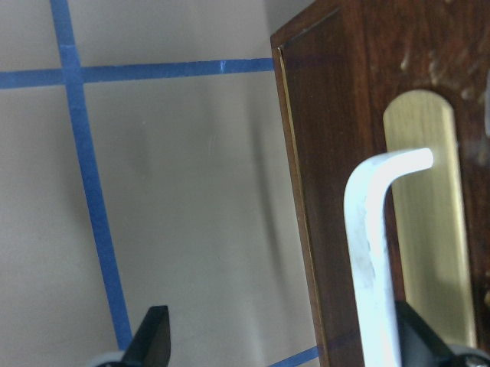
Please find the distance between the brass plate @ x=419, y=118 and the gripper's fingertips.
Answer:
approx. 10.6cm
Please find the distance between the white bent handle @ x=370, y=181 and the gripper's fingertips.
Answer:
approx. 7.2cm
